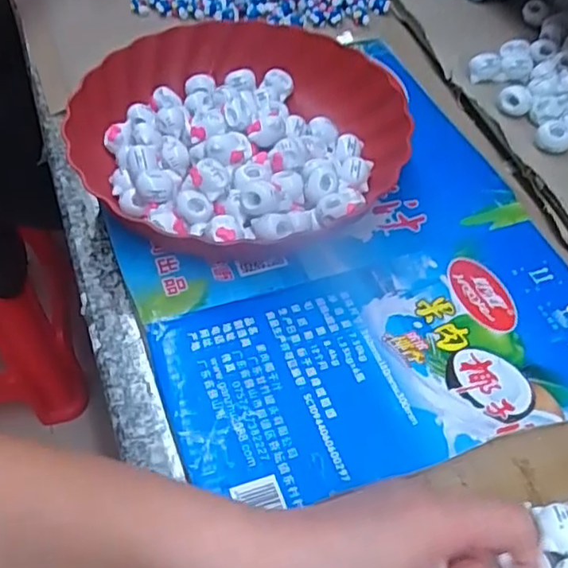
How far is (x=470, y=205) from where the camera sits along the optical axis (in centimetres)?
48.1

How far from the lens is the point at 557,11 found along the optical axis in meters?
0.609

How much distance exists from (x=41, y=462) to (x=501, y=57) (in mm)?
487

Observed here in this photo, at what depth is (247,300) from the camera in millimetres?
418

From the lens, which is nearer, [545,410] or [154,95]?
[545,410]

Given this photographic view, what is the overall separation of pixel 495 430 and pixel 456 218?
170 mm

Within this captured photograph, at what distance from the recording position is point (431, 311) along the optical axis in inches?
16.57

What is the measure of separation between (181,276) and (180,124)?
131 mm

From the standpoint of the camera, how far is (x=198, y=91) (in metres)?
0.528

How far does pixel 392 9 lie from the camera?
657 millimetres

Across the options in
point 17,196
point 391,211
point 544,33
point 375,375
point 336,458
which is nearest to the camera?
point 336,458

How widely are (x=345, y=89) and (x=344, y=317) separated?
0.206 m

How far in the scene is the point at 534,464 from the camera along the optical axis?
0.356 m

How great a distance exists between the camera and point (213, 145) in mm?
427

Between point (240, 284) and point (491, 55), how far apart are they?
1.005ft

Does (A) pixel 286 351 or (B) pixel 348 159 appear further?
(B) pixel 348 159

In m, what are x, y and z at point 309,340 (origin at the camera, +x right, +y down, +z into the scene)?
(0.015, 0.037, 0.401)

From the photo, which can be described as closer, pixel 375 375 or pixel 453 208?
pixel 375 375

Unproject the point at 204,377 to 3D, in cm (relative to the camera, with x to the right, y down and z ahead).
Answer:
(-4.9, 5.8, 37.6)

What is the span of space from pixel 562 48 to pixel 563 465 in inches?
14.88

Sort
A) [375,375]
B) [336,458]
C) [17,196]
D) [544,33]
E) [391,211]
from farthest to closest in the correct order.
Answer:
[17,196] → [544,33] → [391,211] → [375,375] → [336,458]

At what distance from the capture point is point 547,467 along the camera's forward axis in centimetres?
35.6

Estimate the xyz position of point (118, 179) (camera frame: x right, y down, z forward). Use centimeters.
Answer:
(-12.2, -7.6, 45.4)
